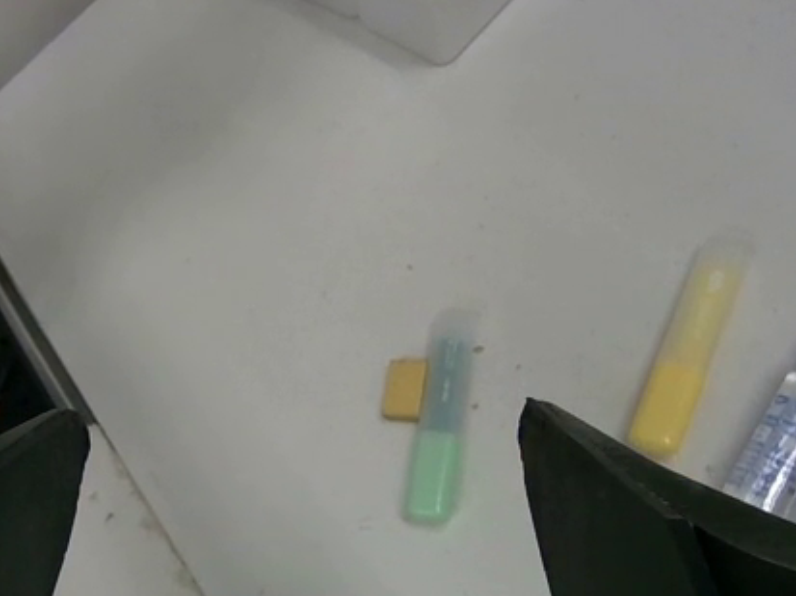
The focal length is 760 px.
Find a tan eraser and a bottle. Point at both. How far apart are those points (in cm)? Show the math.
Tan eraser: pixel (407, 373), depth: about 42.2 cm
Bottle: pixel (793, 450), depth: about 31.8 cm
Difference in the image plane: about 15.5 cm
Depth difference = 42.2 - 31.8 = 10.4 cm
Distance = sqrt(difference in the image plane^2 + depth difference^2) = sqrt(15.5^2 + 10.4^2) = 18.7 cm
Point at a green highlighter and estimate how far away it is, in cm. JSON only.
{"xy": [436, 460], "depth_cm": 39.1}
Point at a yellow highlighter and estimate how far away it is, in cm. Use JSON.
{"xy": [719, 267], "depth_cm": 38.2}
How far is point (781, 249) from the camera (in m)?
0.379
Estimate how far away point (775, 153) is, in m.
0.400
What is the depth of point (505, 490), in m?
0.385
